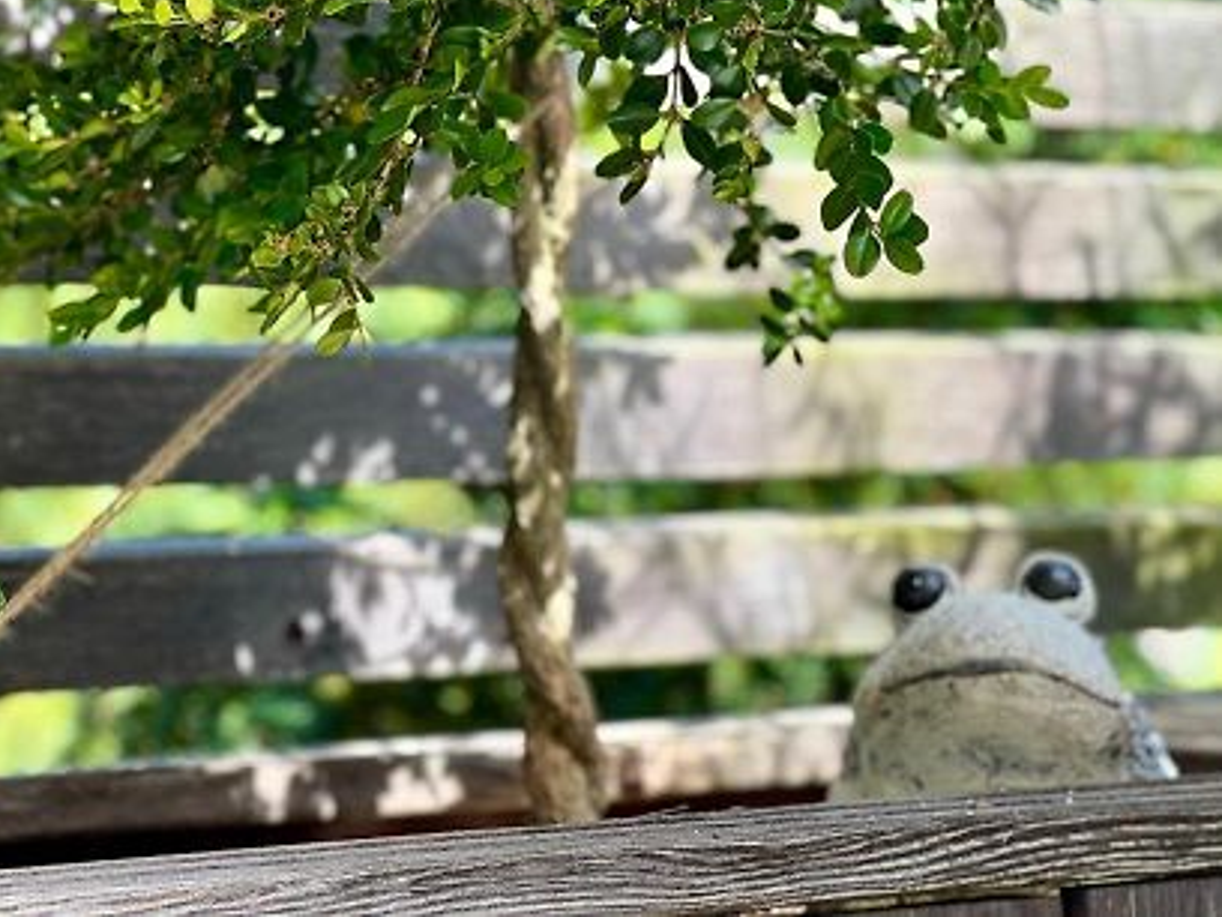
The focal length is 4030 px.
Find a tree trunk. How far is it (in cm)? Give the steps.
Pixel: (549, 465)
Edges: (537, 52), (555, 819)
Size in the image = sqrt((555 - 537)**2 + (819 - 52)**2) = 767 px
Actual size ~ 40.1 cm
Distance = focal length * actual size / size in the image = 4030 * 40.1 / 767 = 210.7 cm
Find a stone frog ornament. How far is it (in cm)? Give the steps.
Pixel: (995, 693)
Edges: (855, 705), (1118, 684)
Size in the image = sqrt((1118 - 855)**2 + (705 - 684)**2) = 264 px
Actual size ~ 13.7 cm
Distance = focal length * actual size / size in the image = 4030 * 13.7 / 264 = 209.1 cm
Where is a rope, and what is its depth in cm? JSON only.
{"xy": [85, 540], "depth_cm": 186.7}
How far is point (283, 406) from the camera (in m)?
2.42
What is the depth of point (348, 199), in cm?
165.2
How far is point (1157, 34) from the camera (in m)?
2.72
